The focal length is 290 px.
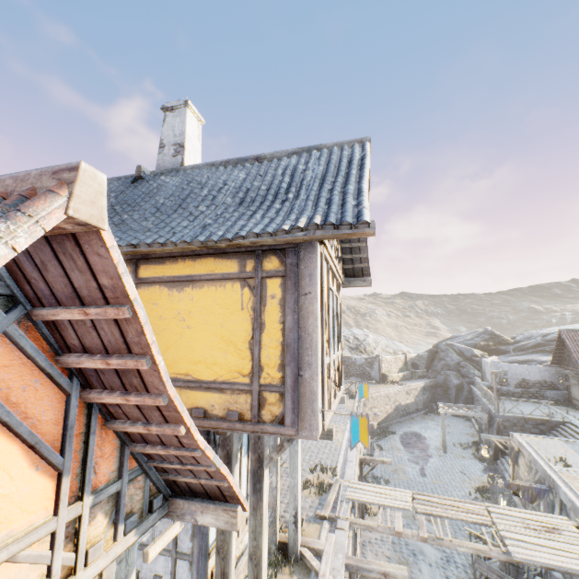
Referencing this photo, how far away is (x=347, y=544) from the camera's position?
7.77 m

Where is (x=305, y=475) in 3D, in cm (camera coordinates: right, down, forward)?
(61, 734, 1160)

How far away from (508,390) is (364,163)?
97.0 ft

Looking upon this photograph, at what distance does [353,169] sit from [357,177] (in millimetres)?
276

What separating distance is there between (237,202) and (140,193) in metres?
3.17

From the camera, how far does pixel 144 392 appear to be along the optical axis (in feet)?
8.07

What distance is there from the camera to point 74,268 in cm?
192

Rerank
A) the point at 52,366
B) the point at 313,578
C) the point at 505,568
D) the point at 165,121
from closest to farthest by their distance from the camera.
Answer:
the point at 52,366 < the point at 313,578 < the point at 165,121 < the point at 505,568

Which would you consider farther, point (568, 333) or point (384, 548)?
point (568, 333)

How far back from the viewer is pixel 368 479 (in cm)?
1813

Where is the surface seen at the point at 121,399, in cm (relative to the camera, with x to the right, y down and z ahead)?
(-143, 94, 249)

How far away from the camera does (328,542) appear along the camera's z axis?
7.48 metres

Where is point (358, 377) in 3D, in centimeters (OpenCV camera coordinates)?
(825, 1055, 3523)

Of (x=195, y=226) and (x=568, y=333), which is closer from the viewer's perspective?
(x=195, y=226)

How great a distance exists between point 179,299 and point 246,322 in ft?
4.46

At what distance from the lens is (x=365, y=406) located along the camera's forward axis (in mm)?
27098

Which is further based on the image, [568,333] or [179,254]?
[568,333]

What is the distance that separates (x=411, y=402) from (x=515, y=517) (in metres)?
25.2

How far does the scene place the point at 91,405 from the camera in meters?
2.66

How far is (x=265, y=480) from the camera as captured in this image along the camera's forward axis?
511cm

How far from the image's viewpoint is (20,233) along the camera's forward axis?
1318 millimetres

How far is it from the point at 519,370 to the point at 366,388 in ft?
87.3

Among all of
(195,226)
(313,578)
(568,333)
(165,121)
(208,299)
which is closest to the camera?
(208,299)
